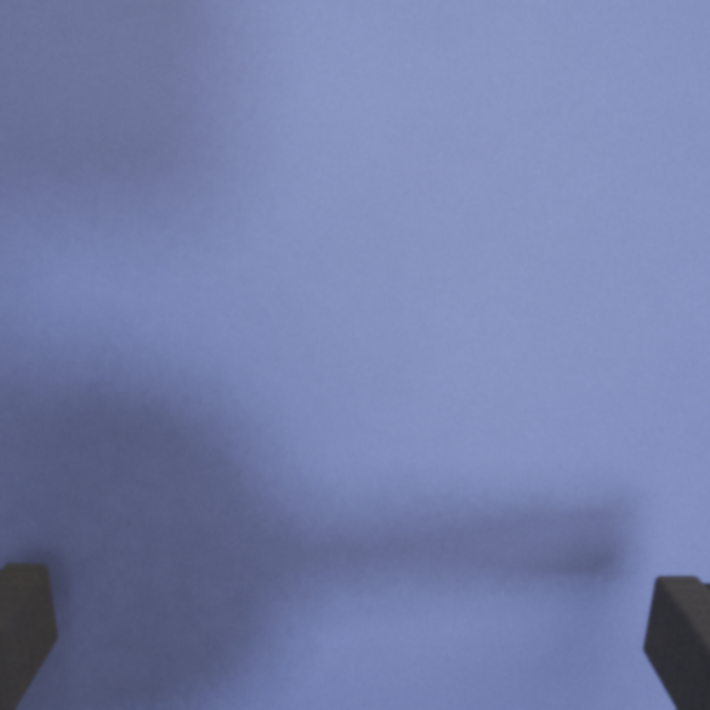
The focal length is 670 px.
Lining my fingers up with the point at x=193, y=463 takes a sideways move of 2.5 cm to the left.
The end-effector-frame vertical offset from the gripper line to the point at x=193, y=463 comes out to 1.8 cm up.
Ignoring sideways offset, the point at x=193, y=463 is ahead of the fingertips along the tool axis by 1.1 cm.
